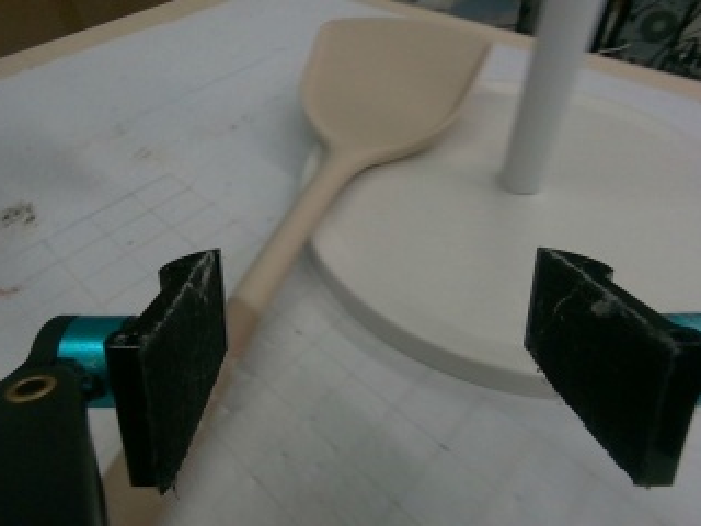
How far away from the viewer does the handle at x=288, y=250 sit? 19.5 cm
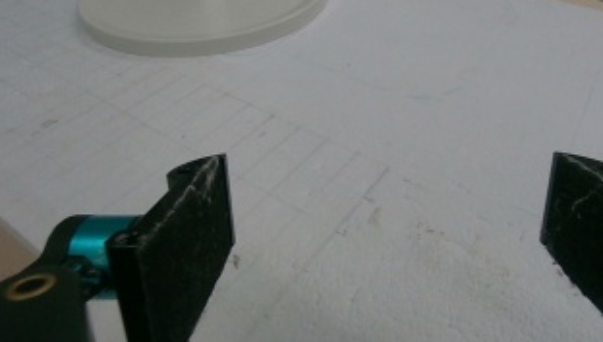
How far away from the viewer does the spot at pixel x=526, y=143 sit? 21.7 cm
